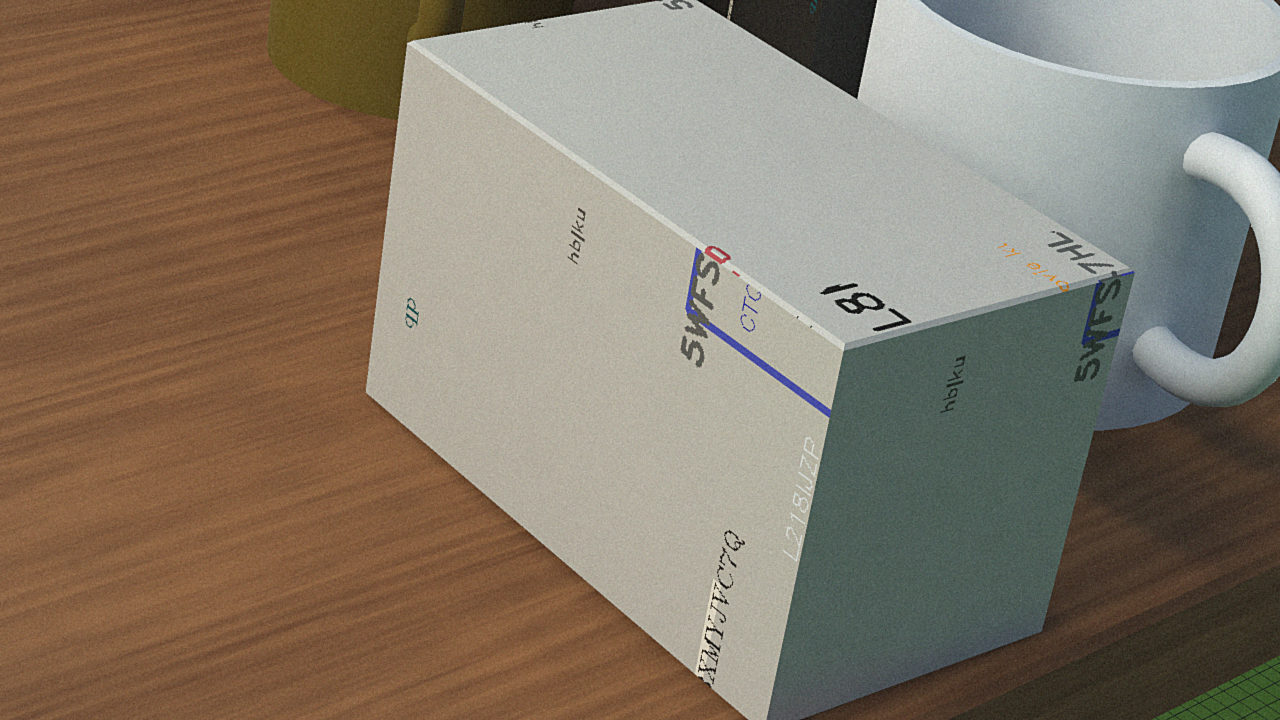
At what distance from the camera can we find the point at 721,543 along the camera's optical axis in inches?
19.65

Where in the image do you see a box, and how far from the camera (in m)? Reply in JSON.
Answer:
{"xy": [739, 348], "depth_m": 0.485}

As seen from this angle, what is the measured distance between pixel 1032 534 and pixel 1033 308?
0.05m

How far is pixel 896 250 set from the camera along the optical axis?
49.7 cm

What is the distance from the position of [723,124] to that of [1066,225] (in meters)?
0.09

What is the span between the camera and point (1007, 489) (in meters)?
0.51

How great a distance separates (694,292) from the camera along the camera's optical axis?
0.49m

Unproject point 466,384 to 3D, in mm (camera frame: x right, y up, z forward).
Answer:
(-33, -5, 551)

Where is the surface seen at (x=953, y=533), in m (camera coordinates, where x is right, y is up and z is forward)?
(0.054, -0.030, 0.508)

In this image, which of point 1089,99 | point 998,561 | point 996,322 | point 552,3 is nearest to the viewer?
point 996,322

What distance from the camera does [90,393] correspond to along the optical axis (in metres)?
0.57

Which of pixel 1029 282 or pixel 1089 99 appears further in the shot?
pixel 1089 99

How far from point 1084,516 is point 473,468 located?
123 mm

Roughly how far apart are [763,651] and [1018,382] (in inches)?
2.48

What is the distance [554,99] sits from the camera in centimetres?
53.0

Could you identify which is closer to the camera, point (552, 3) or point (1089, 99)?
point (1089, 99)

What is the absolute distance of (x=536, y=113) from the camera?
523mm

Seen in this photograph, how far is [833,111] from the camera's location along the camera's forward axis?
1.784 ft
